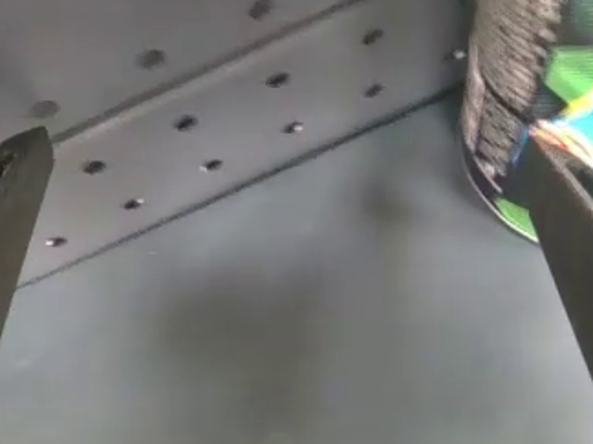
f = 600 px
The distance from the camera to the surface at (165,424) is 160 mm.
The surface at (15,254) and the surface at (460,364) sit about 109 mm from each other.
When the surface at (473,342) and the surface at (546,88) are compared by camera distance, the farther is the surface at (473,342).
Depth-wise, of the surface at (15,254) and the surface at (291,103), the nearer is the surface at (15,254).
